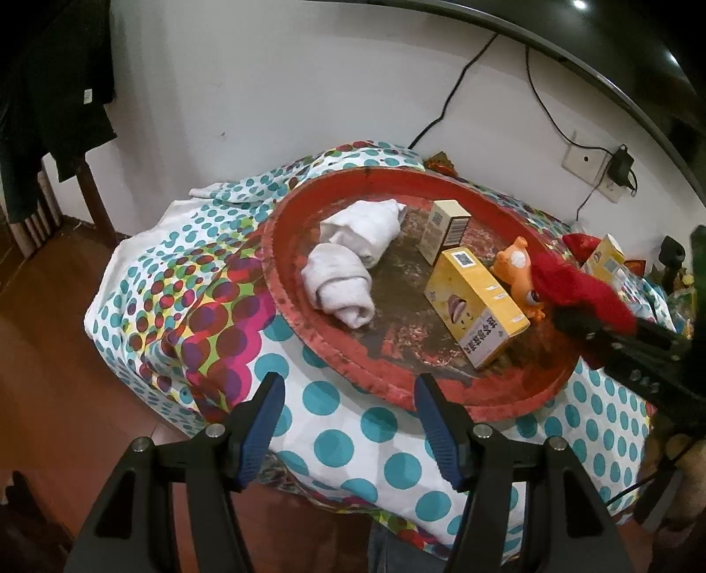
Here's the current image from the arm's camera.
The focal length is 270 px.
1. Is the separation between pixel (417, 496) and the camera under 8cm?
No
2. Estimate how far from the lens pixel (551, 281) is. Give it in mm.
Approx. 158mm
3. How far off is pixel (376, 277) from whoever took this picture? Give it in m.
Approx. 0.245m
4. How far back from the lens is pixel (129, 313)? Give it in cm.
Approx. 31.2cm
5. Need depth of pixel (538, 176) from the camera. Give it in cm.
Approx. 38.6cm
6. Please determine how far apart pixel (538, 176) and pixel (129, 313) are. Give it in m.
Approx. 0.750m
